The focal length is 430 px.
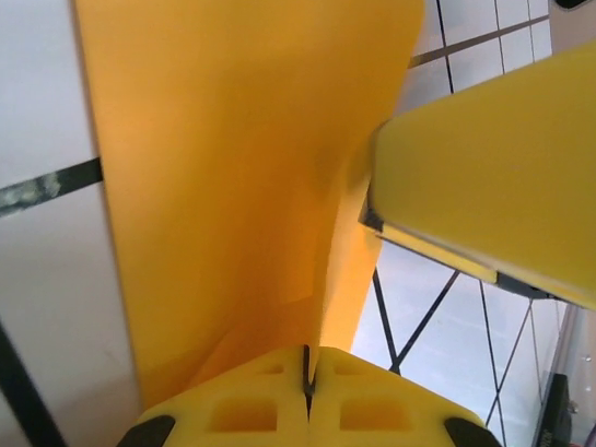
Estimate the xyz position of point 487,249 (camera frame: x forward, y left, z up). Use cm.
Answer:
(5.6, -2.4, -0.3)

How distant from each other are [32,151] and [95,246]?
0.060 ft

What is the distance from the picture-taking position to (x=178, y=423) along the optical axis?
6.3 cm

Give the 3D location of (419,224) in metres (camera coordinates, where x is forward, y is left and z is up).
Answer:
(0.061, -0.017, 0.000)

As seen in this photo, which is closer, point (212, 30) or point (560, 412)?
point (212, 30)

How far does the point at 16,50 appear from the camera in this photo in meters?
0.07

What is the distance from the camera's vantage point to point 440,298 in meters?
0.19

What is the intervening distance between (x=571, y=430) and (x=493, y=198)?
470 millimetres

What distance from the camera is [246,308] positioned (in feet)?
0.33

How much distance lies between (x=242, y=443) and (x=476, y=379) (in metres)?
0.21

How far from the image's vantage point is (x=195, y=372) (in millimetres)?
90

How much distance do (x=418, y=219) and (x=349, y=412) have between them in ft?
0.11

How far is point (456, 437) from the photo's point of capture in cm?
5.8

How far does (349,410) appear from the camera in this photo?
7.1 centimetres

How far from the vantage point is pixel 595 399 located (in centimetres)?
61.8

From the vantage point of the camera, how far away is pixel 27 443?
67mm

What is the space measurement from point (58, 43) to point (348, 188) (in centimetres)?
7.9

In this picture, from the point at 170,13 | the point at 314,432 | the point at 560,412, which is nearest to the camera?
the point at 314,432

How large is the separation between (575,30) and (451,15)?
34.6cm

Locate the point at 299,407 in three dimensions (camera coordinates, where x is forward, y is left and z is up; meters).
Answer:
(0.067, 0.000, -0.028)

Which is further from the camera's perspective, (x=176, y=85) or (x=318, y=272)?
(x=318, y=272)

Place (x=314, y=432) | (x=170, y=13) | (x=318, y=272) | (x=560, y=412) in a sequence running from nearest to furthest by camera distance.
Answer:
(x=314, y=432)
(x=170, y=13)
(x=318, y=272)
(x=560, y=412)
